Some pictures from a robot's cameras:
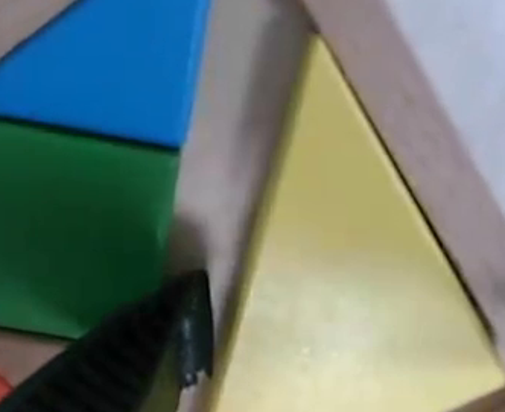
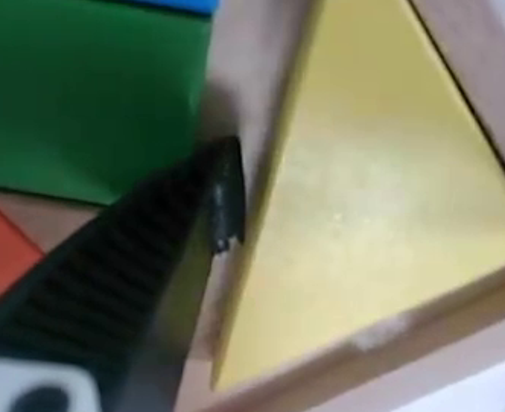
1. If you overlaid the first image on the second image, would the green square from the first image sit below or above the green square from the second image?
below
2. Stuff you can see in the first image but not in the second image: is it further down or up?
up
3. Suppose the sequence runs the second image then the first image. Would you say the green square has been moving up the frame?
no
